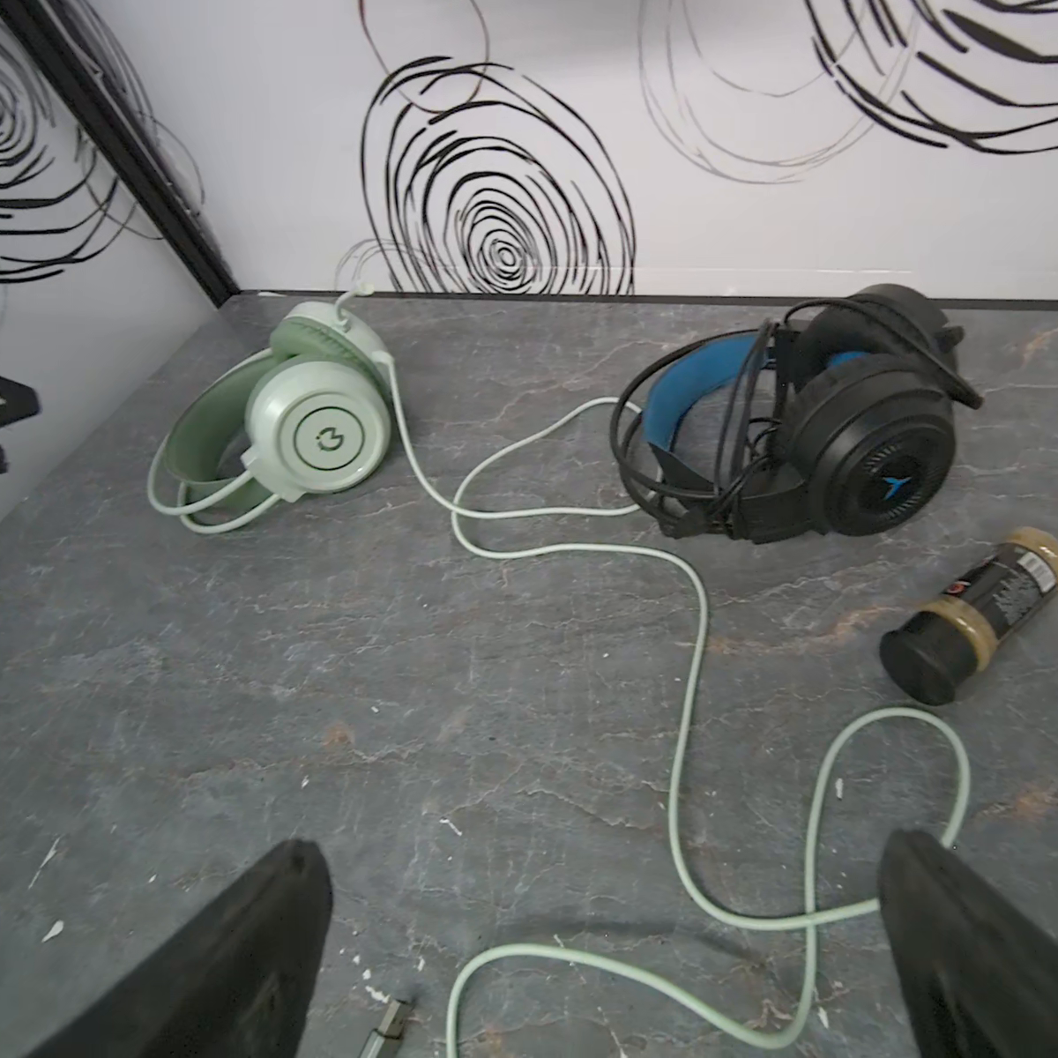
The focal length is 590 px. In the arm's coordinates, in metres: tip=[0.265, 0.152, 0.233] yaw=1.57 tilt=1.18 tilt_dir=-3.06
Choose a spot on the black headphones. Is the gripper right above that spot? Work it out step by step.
Black headphones: at (836, 465)
Spot straight below the gripper: (697, 990)
Offset right in the picture ≈ 0.105 m
Offset up in the picture ≈ 0.206 m
Picture right, in the arm's axes = (cos(yaw), sin(yaw)) = (cos(1.57), sin(1.57)) = (0.001, 1.000)
Picture up, in the arm's axes = (-sin(yaw), cos(yaw)) = (-1.000, 0.001)
Move = offset right × picture right + offset up × picture up = 0.105 × (0.001, 1.000) + 0.206 × (-1.000, 0.001) = (-0.206, 0.105) m
Target = tip + move = (0.265, 0.152) + (-0.206, 0.105) = (0.059, 0.257) m
Distance to move = √((-0.206)² + 0.105²) = 0.231 m
Lined up (within 0.02 m)? 0.231 ≥ 0.02, so no
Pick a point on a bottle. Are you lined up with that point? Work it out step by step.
Bottle: at (942, 648)
Spot straight below the gripper: (697, 990)
Offset right in the picture ≈ 0.137 m
Offset up in the picture ≈ 0.120 m
Picture right, in the arm's axes = (cos(yaw), sin(yaw)) = (cos(1.57), sin(1.57)) = (0.001, 1.000)
Picture up, in the arm's axes = (-sin(yaw), cos(yaw)) = (-1.000, 0.001)
Move = offset right × picture right + offset up × picture up = 0.137 × (0.001, 1.000) + 0.120 × (-1.000, 0.001) = (-0.120, 0.137) m
Target = tip + move = (0.265, 0.152) + (-0.120, 0.137) = (0.145, 0.289) m
Distance to move = √((-0.120)² + 0.137²) = 0.182 m
Lined up (within 0.02 m)? 0.182 ≥ 0.02, so no
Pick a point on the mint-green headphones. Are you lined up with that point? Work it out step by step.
Mint-green headphones: at (307, 394)
Spot straight below the gripper: (697, 990)
Offset right in the picture ≈ -0.241 m
Offset up in the picture ≈ 0.330 m
Picture right, in the arm's axes = (cos(yaw), sin(yaw)) = (cos(1.57), sin(1.57)) = (0.001, 1.000)
Picture up, in the arm's axes = (-sin(yaw), cos(yaw)) = (-1.000, 0.001)
Move = offset right × picture right + offset up × picture up = -0.241 × (0.001, 1.000) + 0.330 × (-1.000, 0.001) = (-0.330, -0.241) m
Target = tip + move = (0.265, 0.152) + (-0.330, -0.241) = (-0.065, -0.089) m
Distance to move = √((-0.330)² + (-0.241)²) = 0.409 m
Lined up (within 0.02 m)? 0.409 ≥ 0.02, so no
